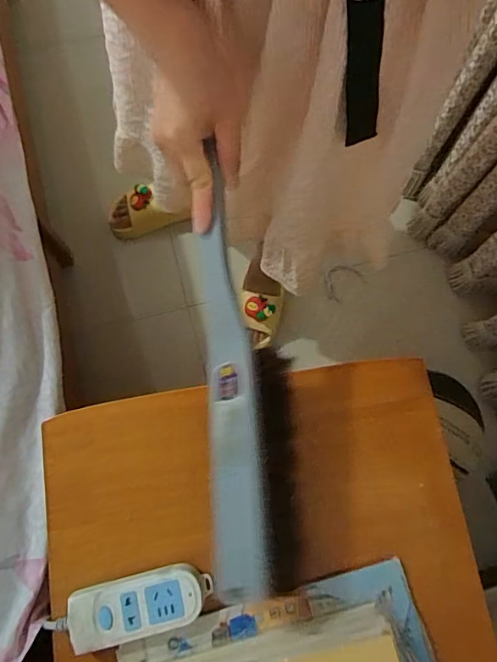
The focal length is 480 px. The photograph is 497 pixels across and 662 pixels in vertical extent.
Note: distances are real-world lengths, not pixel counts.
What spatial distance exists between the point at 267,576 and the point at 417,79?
17.95 inches

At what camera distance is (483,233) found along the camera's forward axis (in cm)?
101.2

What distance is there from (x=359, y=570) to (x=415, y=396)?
19.3cm

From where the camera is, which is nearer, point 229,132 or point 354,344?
point 229,132

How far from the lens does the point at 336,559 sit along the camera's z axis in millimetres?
503

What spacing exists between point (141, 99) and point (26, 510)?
0.50m

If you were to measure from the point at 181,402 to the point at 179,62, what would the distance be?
360mm

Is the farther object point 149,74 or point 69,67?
point 69,67

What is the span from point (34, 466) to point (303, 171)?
45.4 cm

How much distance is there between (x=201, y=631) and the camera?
1.580 ft

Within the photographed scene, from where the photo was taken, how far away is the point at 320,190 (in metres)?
0.55

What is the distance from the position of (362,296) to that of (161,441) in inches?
27.89

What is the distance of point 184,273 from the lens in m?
1.14

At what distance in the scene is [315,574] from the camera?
1.613 ft

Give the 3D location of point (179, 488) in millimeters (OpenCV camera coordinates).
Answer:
(-80, 182, 553)

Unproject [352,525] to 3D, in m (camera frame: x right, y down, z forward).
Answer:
(0.113, 0.211, 0.518)

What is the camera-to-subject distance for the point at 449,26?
39.9 cm

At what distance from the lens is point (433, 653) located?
0.47 m

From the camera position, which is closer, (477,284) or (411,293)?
(477,284)

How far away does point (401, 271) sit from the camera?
46.26 inches

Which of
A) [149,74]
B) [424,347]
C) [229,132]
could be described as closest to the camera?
[229,132]

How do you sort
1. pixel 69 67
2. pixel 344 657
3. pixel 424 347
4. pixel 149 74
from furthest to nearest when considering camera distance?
pixel 69 67 → pixel 424 347 → pixel 149 74 → pixel 344 657

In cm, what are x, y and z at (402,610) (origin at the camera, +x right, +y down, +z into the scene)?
(15.6, 28.3, 48.3)
